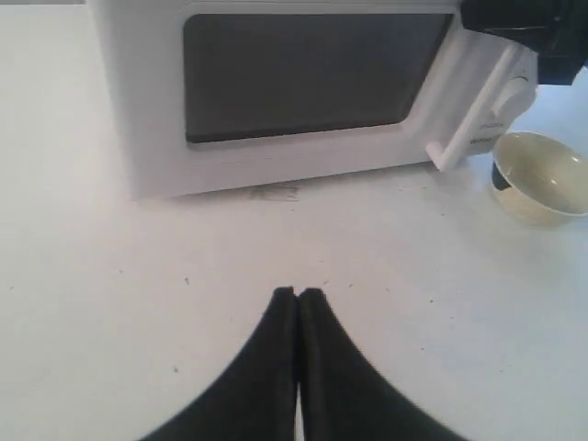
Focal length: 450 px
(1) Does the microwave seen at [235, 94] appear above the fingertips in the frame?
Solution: Yes
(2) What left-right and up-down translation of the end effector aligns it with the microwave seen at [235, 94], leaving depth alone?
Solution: Left: 0.048 m and up: 0.023 m
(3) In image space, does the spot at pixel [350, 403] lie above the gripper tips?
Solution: No
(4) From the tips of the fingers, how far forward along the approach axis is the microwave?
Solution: 0.275 m
